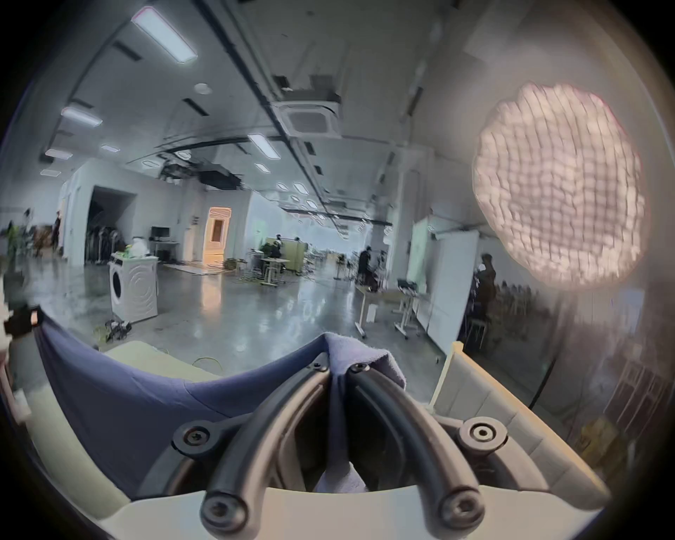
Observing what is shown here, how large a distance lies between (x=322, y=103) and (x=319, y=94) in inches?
7.94

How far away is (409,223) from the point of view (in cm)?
539.8

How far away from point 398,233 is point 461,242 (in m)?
2.979

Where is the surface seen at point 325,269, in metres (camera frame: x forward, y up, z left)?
(7.090, 0.042, 0.416)

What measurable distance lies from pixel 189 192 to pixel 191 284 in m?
4.143

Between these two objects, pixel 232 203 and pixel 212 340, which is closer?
pixel 212 340

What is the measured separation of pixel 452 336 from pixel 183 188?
9004 mm

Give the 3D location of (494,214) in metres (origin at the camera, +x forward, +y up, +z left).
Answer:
(0.701, 0.253, -0.709)

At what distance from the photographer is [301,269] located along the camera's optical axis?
6.837m

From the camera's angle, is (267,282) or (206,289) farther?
(267,282)

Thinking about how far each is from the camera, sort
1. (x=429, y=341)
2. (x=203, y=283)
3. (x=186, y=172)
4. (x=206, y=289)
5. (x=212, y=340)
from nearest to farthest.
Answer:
1. (x=212, y=340)
2. (x=429, y=341)
3. (x=206, y=289)
4. (x=203, y=283)
5. (x=186, y=172)

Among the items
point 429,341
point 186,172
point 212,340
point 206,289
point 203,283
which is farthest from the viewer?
point 186,172

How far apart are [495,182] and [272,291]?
4.895 meters

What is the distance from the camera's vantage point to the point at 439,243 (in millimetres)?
3400

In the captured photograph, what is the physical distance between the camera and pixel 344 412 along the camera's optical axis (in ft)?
0.262

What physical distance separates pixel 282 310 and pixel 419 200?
188.74 inches

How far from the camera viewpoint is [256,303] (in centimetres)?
379.2

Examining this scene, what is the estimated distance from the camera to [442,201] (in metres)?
5.859

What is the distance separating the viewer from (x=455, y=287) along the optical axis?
8.360 ft

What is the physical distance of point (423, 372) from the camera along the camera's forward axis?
2.005 m

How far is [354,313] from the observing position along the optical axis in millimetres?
4156

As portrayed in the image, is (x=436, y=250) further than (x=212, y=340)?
Yes

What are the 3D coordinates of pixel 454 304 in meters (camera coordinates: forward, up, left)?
(2.496, -0.489, -1.643)
